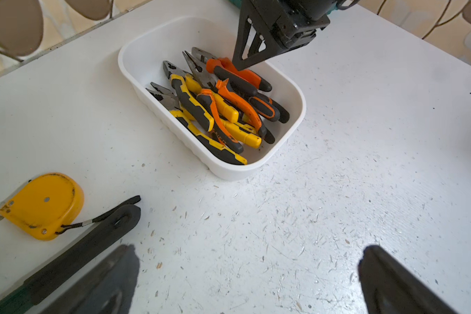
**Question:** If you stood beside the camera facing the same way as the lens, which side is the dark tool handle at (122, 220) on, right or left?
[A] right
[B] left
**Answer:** [B]

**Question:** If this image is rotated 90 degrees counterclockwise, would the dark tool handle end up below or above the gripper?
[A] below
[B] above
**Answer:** [A]

